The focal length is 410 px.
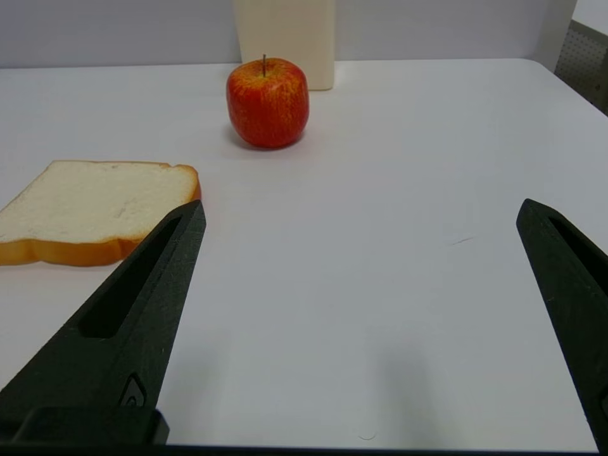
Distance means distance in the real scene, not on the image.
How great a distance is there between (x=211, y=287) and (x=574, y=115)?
1.355ft

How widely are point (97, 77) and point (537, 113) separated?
569 millimetres

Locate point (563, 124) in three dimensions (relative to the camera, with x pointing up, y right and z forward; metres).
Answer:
(0.106, 0.267, 0.407)

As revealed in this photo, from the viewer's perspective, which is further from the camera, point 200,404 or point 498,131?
point 498,131

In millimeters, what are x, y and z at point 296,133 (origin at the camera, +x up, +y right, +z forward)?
(88, -7, 386)

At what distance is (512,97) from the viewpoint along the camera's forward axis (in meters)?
0.469

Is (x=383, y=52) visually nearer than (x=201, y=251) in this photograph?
No

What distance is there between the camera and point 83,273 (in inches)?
10.77

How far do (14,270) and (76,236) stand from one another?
51 mm

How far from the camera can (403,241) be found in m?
0.282

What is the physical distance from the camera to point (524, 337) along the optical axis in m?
0.217

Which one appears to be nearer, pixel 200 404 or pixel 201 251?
pixel 200 404

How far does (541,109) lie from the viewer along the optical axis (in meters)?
0.437

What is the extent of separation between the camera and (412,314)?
23.3cm

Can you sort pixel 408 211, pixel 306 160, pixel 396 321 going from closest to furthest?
pixel 396 321 → pixel 408 211 → pixel 306 160

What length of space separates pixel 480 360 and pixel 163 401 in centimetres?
16.1

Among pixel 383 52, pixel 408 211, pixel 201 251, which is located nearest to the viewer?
pixel 201 251

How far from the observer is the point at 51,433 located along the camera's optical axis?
0.183 ft

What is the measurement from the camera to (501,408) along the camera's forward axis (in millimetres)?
188

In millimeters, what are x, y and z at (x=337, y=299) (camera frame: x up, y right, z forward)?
(-43, 20, 245)

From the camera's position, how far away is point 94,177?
12.97 inches

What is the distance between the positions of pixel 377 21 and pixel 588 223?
41.4 centimetres

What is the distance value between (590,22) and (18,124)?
0.918 meters
